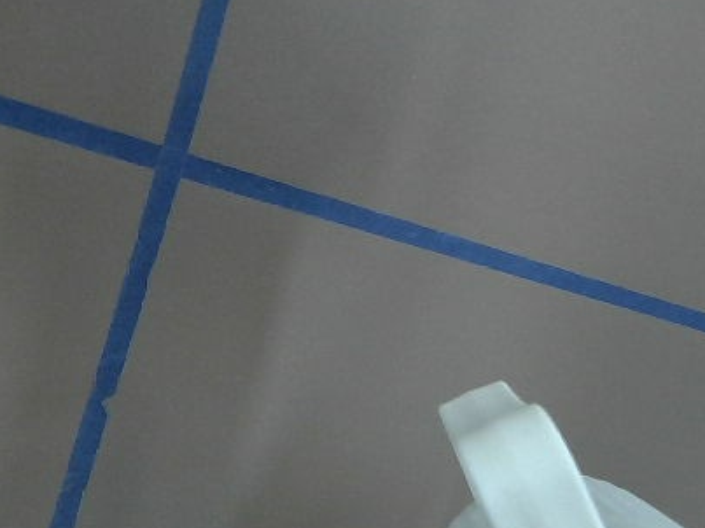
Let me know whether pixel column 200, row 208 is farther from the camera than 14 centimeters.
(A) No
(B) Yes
B
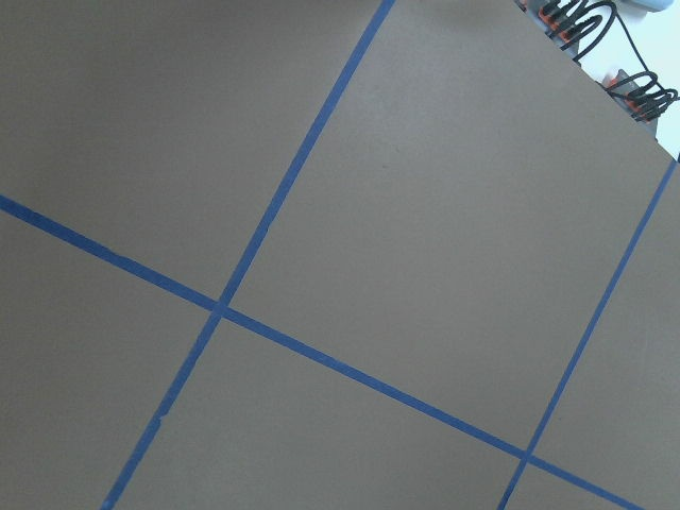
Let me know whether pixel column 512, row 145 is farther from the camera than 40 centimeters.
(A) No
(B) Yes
B
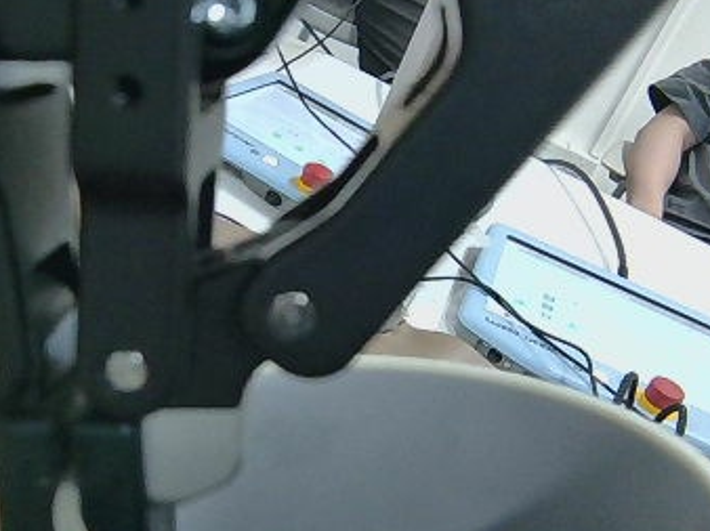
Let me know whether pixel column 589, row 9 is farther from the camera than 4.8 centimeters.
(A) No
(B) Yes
B
